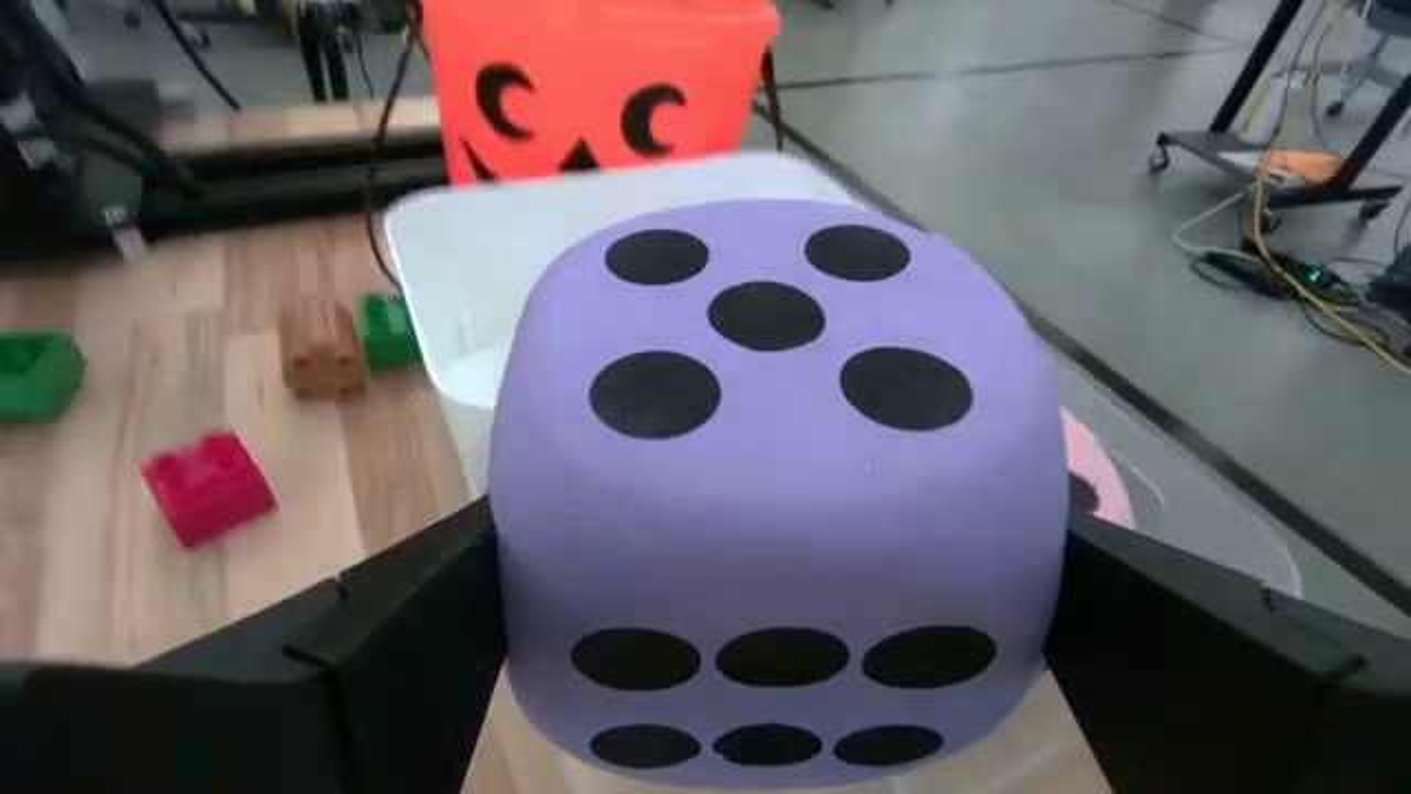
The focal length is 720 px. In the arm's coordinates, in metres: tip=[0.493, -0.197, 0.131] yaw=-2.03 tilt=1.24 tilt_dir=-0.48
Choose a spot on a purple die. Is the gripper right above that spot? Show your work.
Purple die: pixel (770, 477)
Where the gripper would land: (776, 522)
Error right in the picture ≈ -0.006 m
Error up in the picture ≈ -0.015 m (measured in the arm's xy plane; from this camera angle, the point appears above the landing spot)
Picture right, in the arm's axes = (cos(yaw), sin(yaw)) = (cos(-2.03), sin(-2.03)) = (-0.443, -0.896)
Picture up, in the arm's axes = (-sin(yaw), cos(yaw)) = (0.896, -0.443)
Move = error right × picture right + error up × picture up = -0.006 × (-0.443, -0.896) + (-0.015) × (0.896, -0.443) = (-0.011, 0.012) m
Target = tip + move = (0.493, -0.197) + (-0.011, 0.012) = (0.482, -0.185) m
Distance to move = √((-0.011)² + 0.012²) = 0.016 m
Lined up (within 0.02 m)? 0.016 < 0.02, so yes
